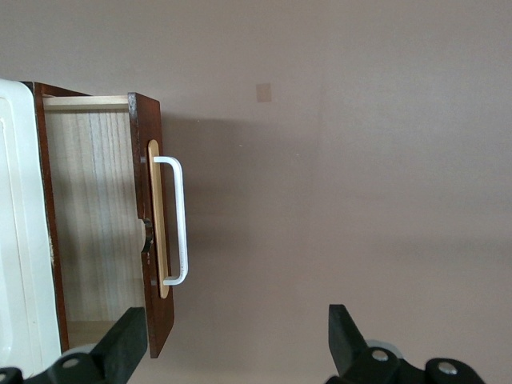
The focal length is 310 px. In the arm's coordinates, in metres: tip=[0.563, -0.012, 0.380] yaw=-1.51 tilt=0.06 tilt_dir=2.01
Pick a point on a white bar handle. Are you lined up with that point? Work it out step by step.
White bar handle: pixel (181, 220)
Where the gripper would land: (261, 186)
Error right in the picture ≈ -0.098 m
Error up in the picture ≈ -0.022 m
Picture right, in the arm's axes = (cos(yaw), sin(yaw)) = (cos(-1.51), sin(-1.51)) = (0.061, -0.998)
Picture up, in the arm's axes = (-sin(yaw), cos(yaw)) = (0.998, 0.061)
Move = error right * picture right + error up * picture up = -0.098 * (0.061, -0.998) + (-0.022) * (0.998, 0.061) = (-0.028, 0.096) m
Goal = tip + move = (0.563, -0.012) + (-0.028, 0.096) = (0.535, 0.084) m
Length of the move = sqrt((-0.028)^2 + 0.096^2) = 0.100 m
Lined up (within 0.02 m)? 0.100 >= 0.02, so no
